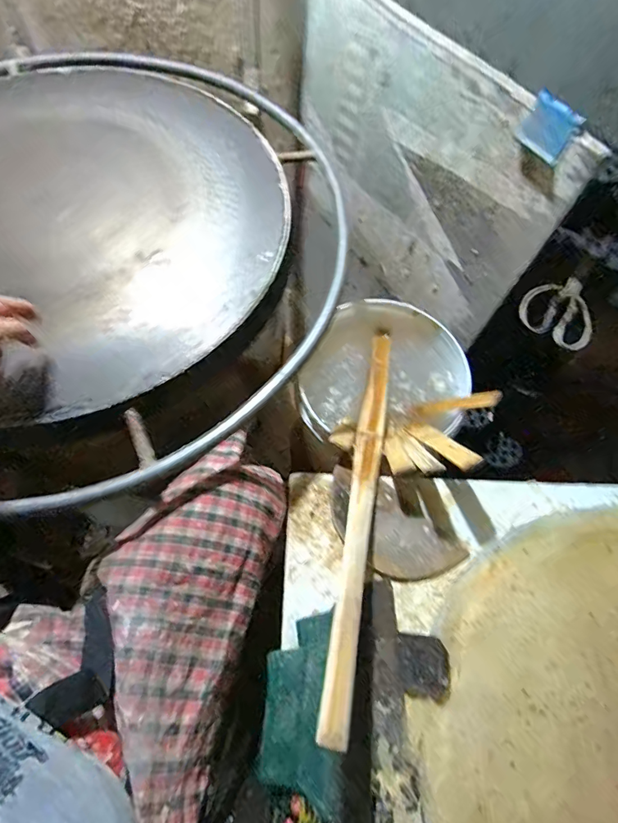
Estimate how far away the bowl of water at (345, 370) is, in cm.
74.4
